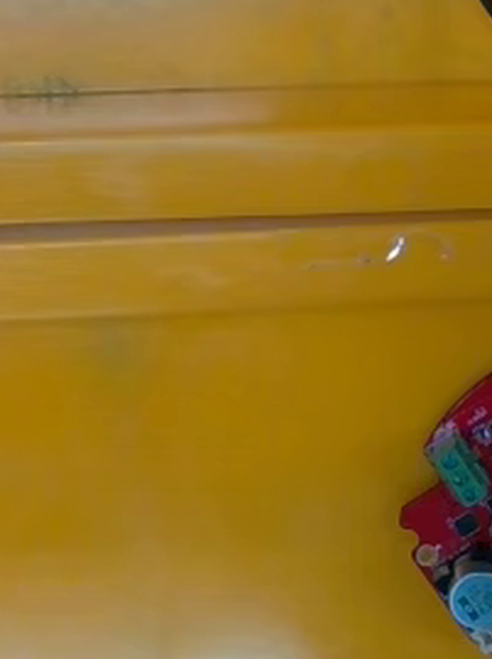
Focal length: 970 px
Query: Is the point at <405, 273> more in the foreground than the point at <162, 94>? Yes or no?
Result: yes
Query: Please report the distance between the lens and the point at <33, 341>.
Result: 25.2 cm, roughly.
Query: Range to the point at <417, 23>?
Result: I'd say 22.4 cm.
Query: In this picture, how far from the camera is the point at <91, 89>?
Result: It's roughly 23.5 cm from the lens.
